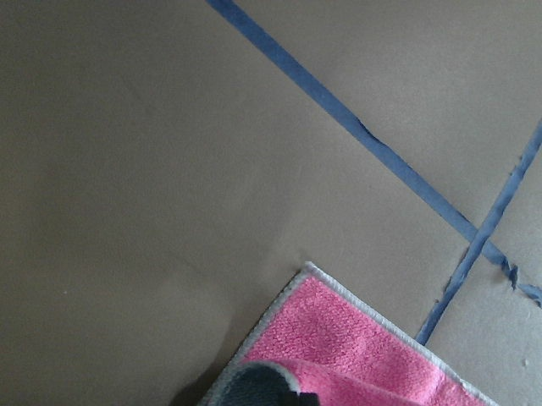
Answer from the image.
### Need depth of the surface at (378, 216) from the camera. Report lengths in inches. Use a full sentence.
From the lens, the surface at (378, 216) is about 9.0 in away.

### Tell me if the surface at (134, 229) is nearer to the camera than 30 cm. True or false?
true

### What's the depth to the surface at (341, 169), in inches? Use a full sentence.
Measured from the camera, the surface at (341, 169) is 8.7 in away.

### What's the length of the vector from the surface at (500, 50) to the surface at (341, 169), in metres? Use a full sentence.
The vector from the surface at (500, 50) to the surface at (341, 169) has a length of 0.141 m.

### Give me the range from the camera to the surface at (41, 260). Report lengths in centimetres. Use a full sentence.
Along the camera's viewing axis, the surface at (41, 260) is 17.6 cm out.

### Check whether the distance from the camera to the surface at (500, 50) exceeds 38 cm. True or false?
false

